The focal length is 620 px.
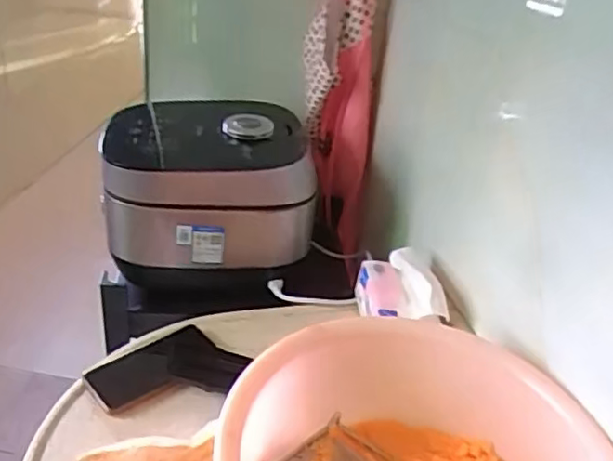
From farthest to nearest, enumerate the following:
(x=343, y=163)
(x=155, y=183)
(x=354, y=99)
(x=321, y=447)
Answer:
1. (x=343, y=163)
2. (x=354, y=99)
3. (x=155, y=183)
4. (x=321, y=447)

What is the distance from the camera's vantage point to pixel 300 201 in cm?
87.9

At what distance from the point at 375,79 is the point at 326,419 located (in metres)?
0.59

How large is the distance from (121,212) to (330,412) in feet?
1.32

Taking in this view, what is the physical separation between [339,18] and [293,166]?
27.2cm

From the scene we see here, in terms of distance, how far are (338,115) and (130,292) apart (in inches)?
17.88

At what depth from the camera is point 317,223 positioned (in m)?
1.05

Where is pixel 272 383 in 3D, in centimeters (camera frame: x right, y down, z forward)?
(-3.5, 15.8, 63.9)

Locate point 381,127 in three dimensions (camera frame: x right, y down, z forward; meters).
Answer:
(0.133, -0.182, 1.096)

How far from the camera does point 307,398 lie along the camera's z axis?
67.1 cm

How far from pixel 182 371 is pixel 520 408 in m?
0.39

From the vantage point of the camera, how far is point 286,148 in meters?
0.89

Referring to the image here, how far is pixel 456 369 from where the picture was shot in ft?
2.26

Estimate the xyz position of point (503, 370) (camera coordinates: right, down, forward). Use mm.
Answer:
(215, 152, 673)

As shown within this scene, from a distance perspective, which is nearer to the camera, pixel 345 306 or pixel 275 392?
pixel 275 392

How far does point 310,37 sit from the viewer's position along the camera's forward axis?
967 mm

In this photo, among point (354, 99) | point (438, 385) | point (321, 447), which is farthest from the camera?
point (354, 99)

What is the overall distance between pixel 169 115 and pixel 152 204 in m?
0.22

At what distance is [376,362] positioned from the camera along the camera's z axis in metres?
0.70

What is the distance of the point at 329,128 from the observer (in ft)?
3.57

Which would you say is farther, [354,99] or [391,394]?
[354,99]

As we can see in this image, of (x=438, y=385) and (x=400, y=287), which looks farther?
(x=400, y=287)

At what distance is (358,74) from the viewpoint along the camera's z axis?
3.285 ft
